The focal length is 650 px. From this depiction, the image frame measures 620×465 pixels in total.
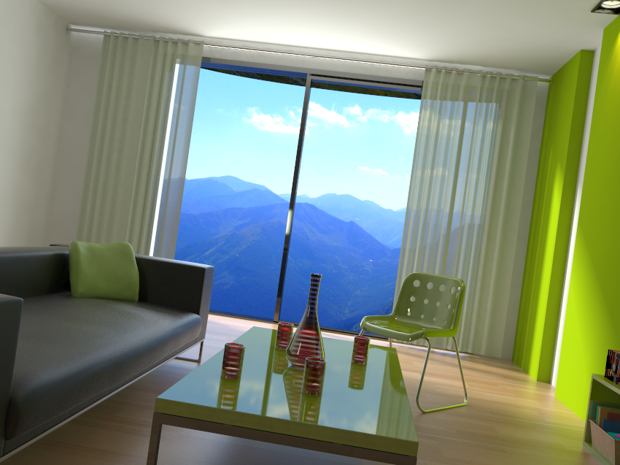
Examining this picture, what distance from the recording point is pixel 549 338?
16.8ft

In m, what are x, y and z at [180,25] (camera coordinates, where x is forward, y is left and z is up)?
(5.89, 1.19, 1.90)

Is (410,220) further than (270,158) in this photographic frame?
No

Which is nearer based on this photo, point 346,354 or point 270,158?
point 346,354

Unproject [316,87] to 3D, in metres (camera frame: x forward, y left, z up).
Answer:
(12.41, -0.13, 2.79)

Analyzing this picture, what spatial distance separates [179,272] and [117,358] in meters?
1.40

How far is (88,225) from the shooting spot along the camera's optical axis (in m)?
6.28

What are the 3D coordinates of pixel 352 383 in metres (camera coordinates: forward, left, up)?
(2.57, -0.17, -0.60)

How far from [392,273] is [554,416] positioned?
8.23m

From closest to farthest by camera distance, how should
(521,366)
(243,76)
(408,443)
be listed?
(408,443) < (521,366) < (243,76)

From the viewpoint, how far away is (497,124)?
5954 mm

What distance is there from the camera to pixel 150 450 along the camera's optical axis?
78.5 inches

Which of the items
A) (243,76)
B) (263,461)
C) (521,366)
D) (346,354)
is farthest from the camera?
(243,76)

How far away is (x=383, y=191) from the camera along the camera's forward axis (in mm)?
12295

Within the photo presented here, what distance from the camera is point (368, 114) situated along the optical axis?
12.4 metres

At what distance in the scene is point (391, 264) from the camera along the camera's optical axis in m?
12.2

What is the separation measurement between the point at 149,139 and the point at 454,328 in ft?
12.0

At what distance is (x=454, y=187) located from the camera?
19.5ft

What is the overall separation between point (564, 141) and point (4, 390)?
466 cm

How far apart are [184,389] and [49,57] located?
492 cm

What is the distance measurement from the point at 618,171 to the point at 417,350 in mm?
2490

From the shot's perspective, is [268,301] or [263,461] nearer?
[263,461]

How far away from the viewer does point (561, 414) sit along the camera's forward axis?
4.07 m
